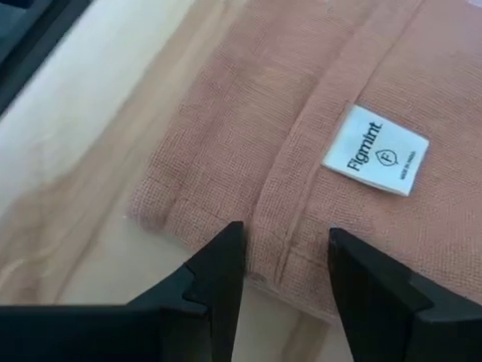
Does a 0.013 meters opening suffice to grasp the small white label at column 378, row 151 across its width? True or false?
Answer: false
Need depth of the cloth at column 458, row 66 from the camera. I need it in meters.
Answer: 0.123 meters
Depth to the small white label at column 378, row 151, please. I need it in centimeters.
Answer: 11.2 centimeters
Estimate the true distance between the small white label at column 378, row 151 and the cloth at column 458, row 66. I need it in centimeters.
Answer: 5.0 centimeters
